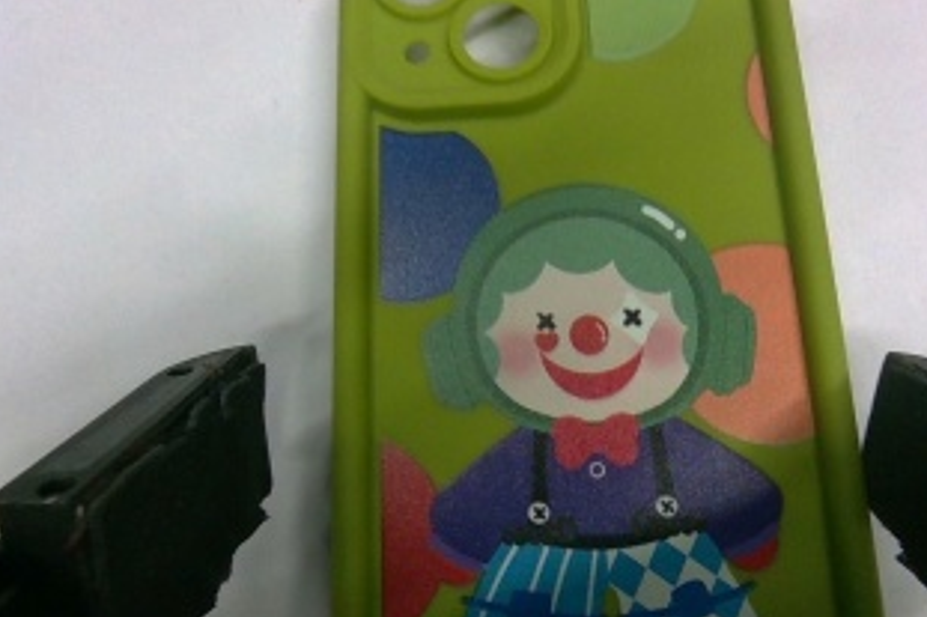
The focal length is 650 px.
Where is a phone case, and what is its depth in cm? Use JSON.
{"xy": [603, 540], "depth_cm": 9.1}
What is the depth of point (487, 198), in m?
0.102
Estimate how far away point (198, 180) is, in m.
0.117
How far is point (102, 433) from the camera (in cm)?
6.8
